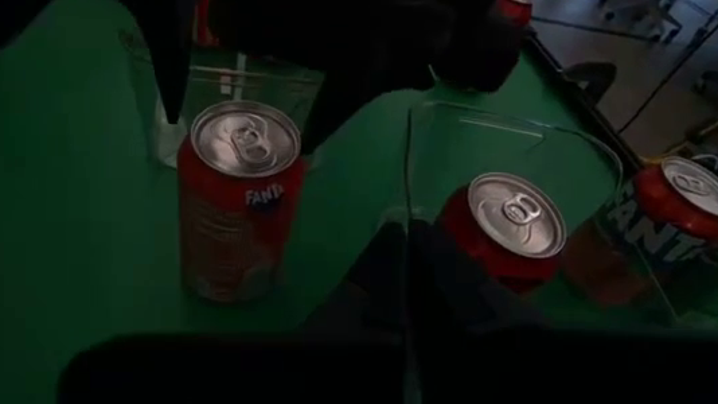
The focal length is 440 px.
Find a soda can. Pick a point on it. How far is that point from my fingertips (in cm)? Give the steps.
Where the fingertips would meet: at (393, 240), depth ≈ 10.9 cm
Soda can: at (666, 216), depth ≈ 29.3 cm
Ahead = object depth - fingertip depth = 29.3 - 10.9 = 18.4 cm
Right of the fingertips ≈ 20.2 cm
Down from the fingertips ≈ 1.6 cm
Distance = √(ahead² + right² + down²) = √(18.4² + 20.2² + 1.6²) = 27.4 cm
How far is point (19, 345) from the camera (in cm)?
24.0
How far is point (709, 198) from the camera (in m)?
0.295
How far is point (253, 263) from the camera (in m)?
0.254
